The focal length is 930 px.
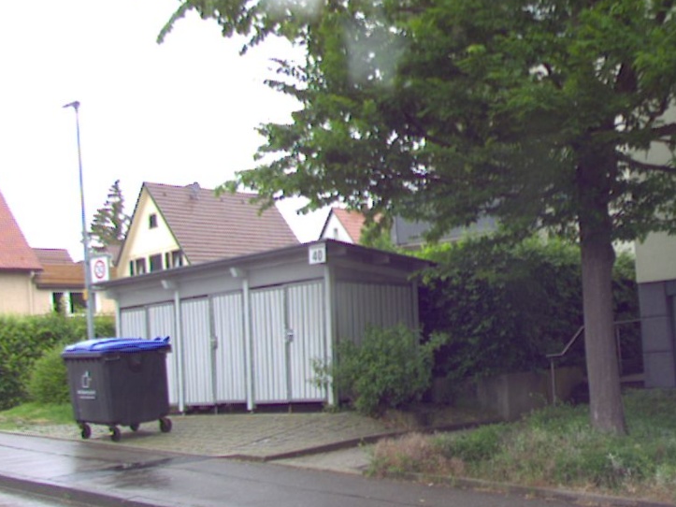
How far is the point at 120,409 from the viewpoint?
41.2ft

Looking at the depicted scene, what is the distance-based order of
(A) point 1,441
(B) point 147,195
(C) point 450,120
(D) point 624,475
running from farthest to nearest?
(B) point 147,195 → (A) point 1,441 → (C) point 450,120 → (D) point 624,475

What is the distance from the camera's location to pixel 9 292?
46372mm

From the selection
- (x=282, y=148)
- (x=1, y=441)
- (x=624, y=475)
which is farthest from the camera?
(x=1, y=441)

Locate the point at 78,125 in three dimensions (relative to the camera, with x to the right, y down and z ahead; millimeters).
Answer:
(-5339, -2560, 20658)

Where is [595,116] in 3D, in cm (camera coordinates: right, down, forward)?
(202, -105, 720)

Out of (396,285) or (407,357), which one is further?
(396,285)

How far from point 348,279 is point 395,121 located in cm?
446

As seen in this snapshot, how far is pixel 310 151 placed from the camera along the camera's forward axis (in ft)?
32.7

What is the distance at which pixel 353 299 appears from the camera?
13.0 meters

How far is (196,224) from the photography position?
56.8 m

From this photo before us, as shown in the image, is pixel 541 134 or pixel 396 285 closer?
pixel 541 134

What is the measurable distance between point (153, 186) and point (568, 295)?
45.9 m

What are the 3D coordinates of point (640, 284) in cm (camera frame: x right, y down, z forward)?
(437, 42, 1301)

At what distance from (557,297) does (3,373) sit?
48.6 ft

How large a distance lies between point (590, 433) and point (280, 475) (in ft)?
10.1

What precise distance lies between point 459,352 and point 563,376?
1.76 metres

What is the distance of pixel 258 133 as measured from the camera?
9.97 m

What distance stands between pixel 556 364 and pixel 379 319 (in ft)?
9.56

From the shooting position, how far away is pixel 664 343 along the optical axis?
12749mm

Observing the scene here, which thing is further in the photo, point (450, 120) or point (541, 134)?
point (450, 120)

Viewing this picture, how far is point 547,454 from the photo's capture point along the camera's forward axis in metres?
8.16

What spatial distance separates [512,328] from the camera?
43.2ft
